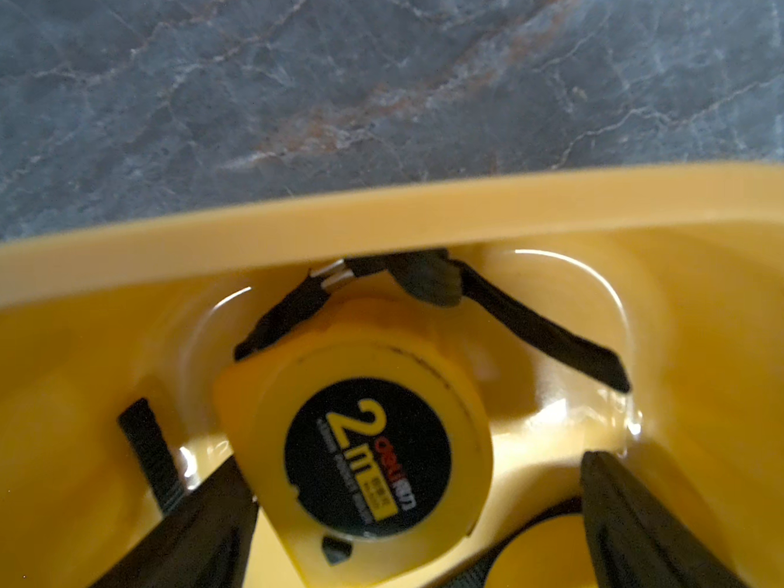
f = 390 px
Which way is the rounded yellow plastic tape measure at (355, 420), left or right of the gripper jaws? left
